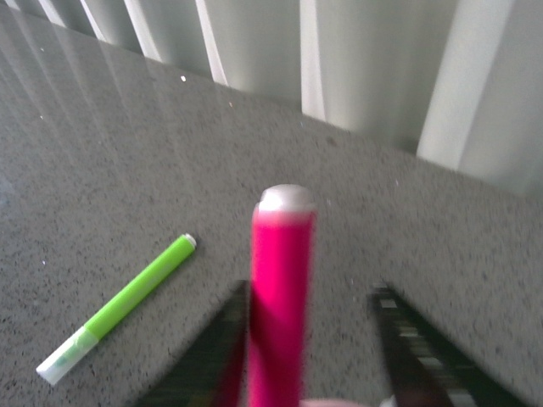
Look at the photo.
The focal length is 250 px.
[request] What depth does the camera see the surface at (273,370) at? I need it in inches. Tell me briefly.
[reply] The surface at (273,370) has a depth from the camera of 2.9 inches.
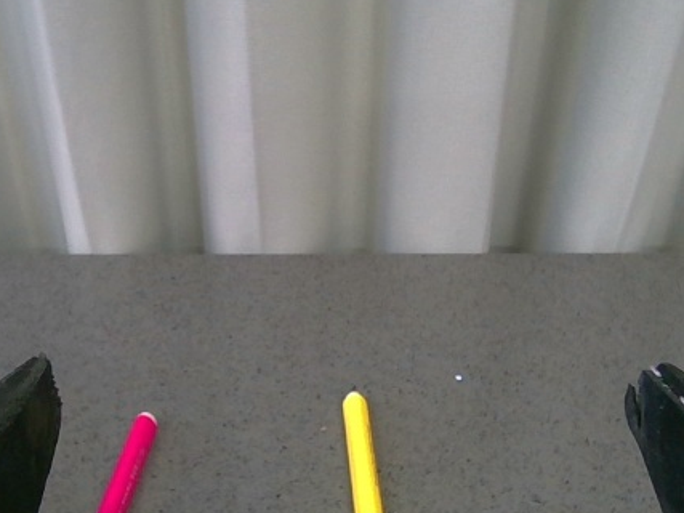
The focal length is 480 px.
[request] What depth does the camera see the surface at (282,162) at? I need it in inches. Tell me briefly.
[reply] The surface at (282,162) has a depth from the camera of 19.7 inches.
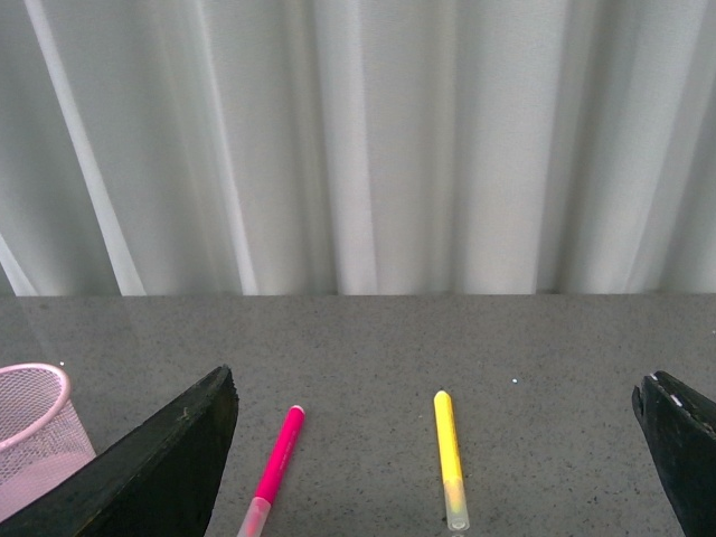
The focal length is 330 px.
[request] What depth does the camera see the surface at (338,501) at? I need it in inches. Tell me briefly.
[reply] The surface at (338,501) has a depth from the camera of 11.1 inches.
